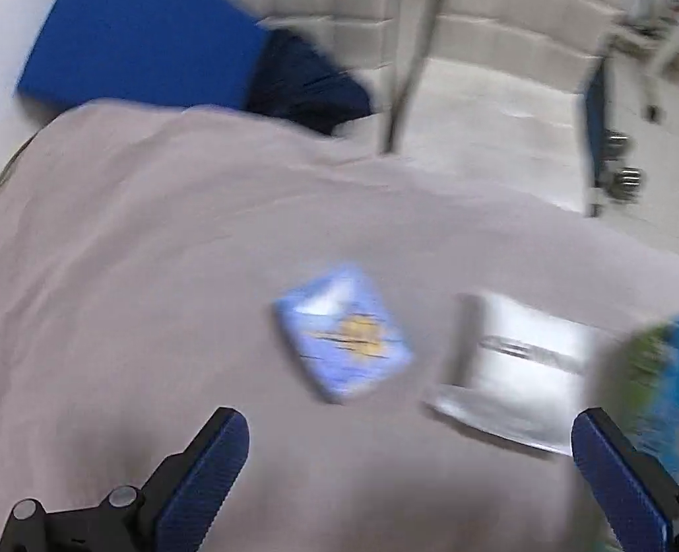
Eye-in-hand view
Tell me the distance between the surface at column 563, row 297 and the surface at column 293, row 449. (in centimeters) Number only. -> 30.1
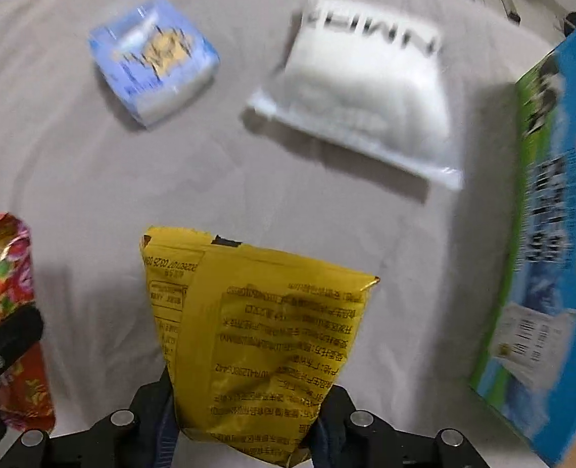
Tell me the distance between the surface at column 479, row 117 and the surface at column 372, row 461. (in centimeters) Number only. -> 25.5
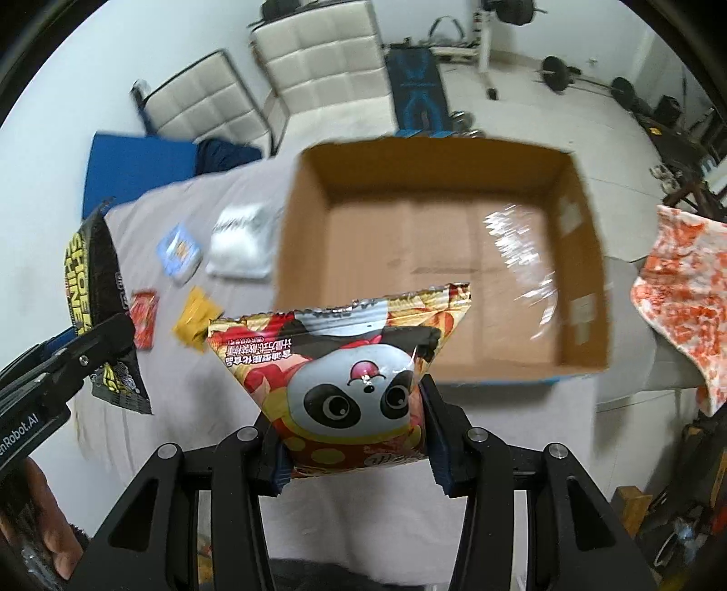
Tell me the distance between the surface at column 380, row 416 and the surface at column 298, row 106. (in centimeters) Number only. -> 114.6
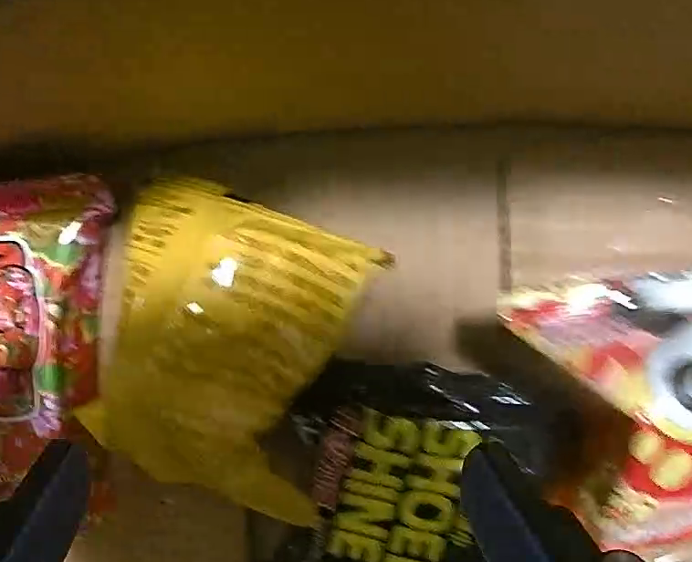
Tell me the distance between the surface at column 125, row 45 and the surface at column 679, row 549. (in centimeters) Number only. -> 21.7
